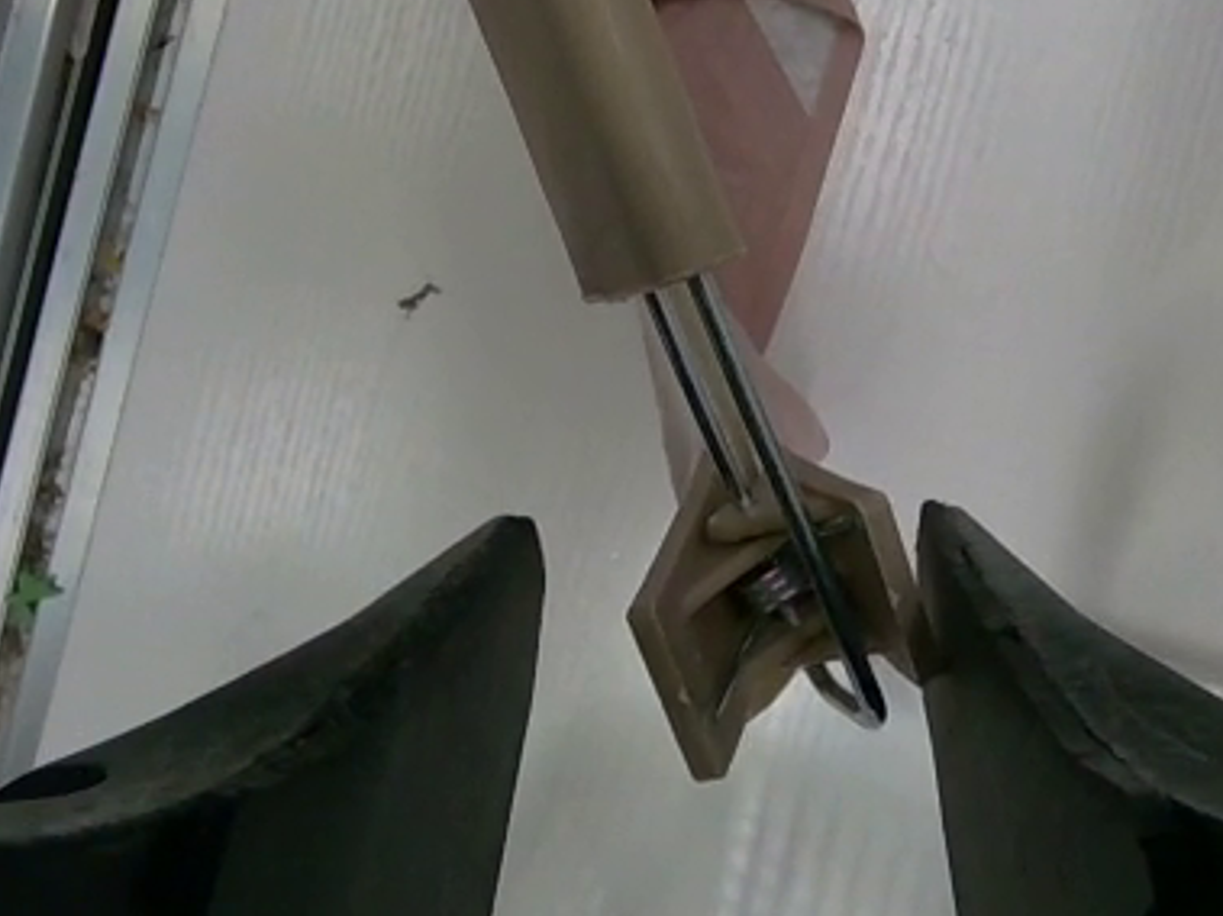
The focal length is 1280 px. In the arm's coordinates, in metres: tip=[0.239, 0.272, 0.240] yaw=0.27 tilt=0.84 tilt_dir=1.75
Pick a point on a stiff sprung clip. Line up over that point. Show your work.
Stiff sprung clip: at (782, 604)
Spot straight below the gripper: (726, 534)
Offset right in the picture ≈ 0.005 m
Offset up in the picture ≈ -0.007 m
Picture right, in the arm's axes = (cos(yaw), sin(yaw)) = (cos(0.27), sin(0.27)) = (0.964, 0.267)
Picture up, in the arm's axes = (-sin(yaw), cos(yaw)) = (-0.267, 0.964)
Move = offset right × picture right + offset up × picture up = 0.005 × (0.964, 0.267) + (-0.007) × (-0.267, 0.964) = (0.007, -0.005) m
New position = tip + move = (0.239, 0.272) + (0.007, -0.005) = (0.246, 0.267) m
Distance to move = √(0.007² + (-0.005)²) = 0.009 m
Already lined up (within 0.02 m)? 0.009 < 0.02, so yes
